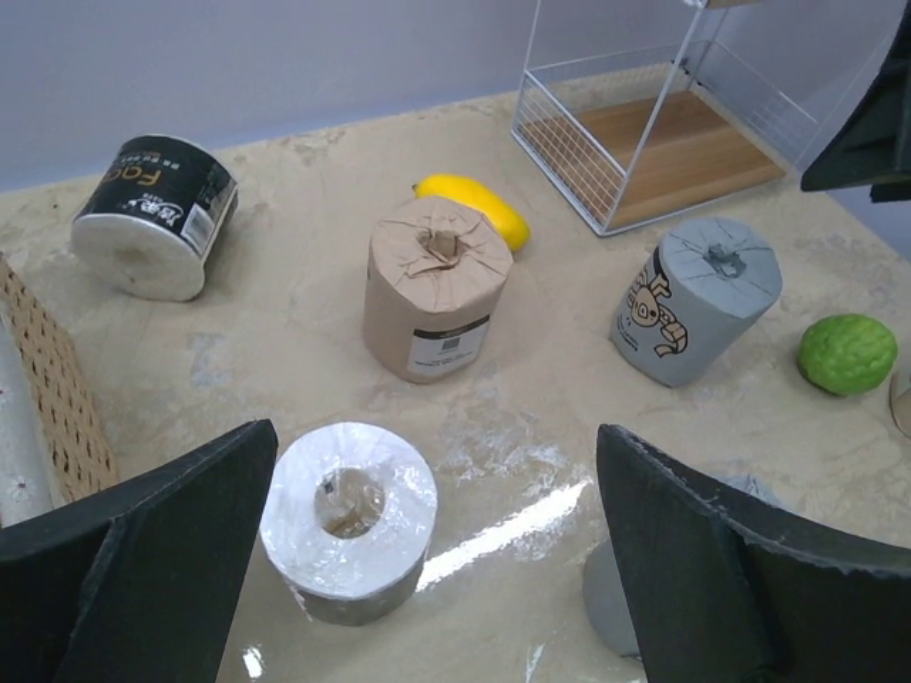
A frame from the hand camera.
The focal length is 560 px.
1. Is this statement true or false: the green fruit at x=849, y=352 is not to the left of the tan roll at x=437, y=271?
true
2. If an object at the centre and the green fruit at x=849, y=352 were listed from left to right, would the green fruit at x=849, y=352 be listed after or before the centre object?
after
